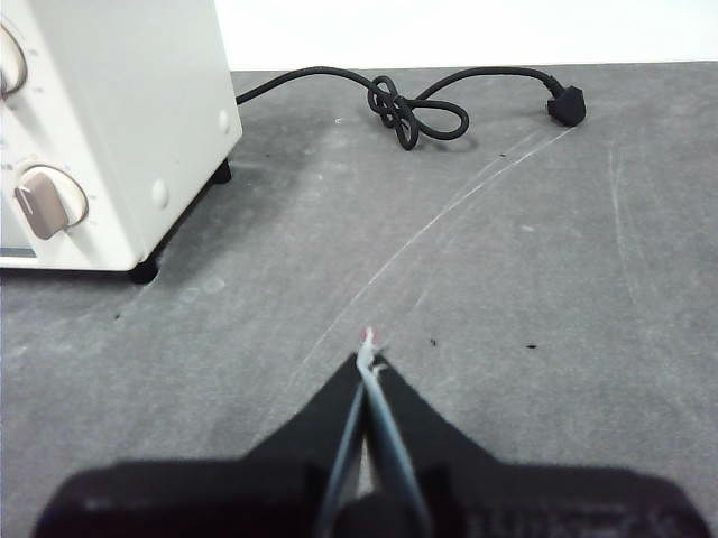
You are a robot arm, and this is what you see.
**Question:** Depth of point (598, 274) from the viewer?
**Answer:** about 32.1 centimetres

**Question:** What's the distance from my viewpoint to point (636, 74)?
**Answer:** about 62.1 centimetres

**Question:** Does the gap between the lens and point (224, 344) exceed 10 centimetres? Yes or no?
**Answer:** yes

**Question:** How far does point (502, 189) lie from the point of view of this shot?
**Answer:** about 41.5 centimetres

**Question:** Of point (587, 233) and point (467, 19), which has the smaller depth?
**Answer:** point (587, 233)

